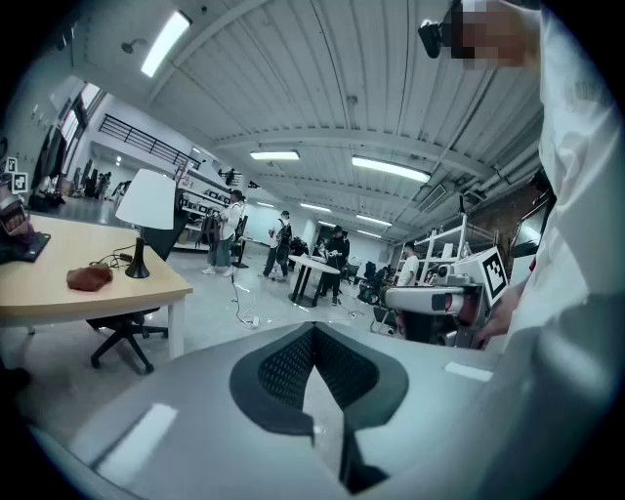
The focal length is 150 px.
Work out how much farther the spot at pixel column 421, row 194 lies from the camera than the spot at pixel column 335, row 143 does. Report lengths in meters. 0.5 m.
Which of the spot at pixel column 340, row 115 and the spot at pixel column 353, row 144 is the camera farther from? The spot at pixel column 353, row 144.
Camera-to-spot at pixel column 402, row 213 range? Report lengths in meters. 4.0 m.
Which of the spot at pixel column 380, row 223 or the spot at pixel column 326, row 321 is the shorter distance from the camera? The spot at pixel column 326, row 321.
